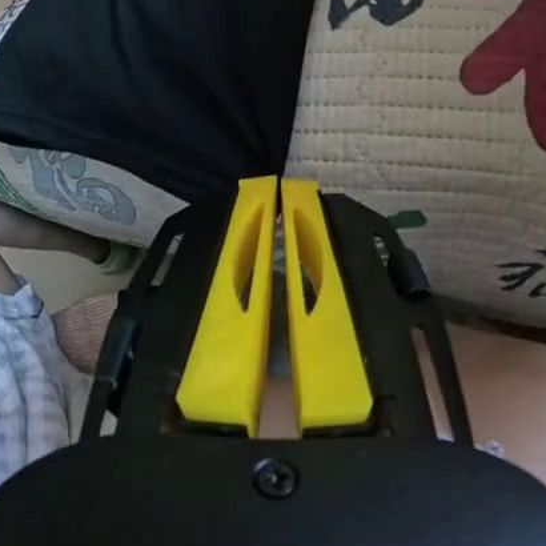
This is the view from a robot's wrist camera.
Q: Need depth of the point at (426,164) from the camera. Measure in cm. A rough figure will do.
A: Depth: 15cm.
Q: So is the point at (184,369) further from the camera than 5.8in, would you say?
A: No
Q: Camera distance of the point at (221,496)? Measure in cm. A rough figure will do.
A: Approximately 5cm.
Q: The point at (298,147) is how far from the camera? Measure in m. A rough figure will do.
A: It's 0.17m away.
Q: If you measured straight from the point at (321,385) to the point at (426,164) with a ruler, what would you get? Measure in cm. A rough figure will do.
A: Just about 12cm.
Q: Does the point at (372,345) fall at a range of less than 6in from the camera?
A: Yes
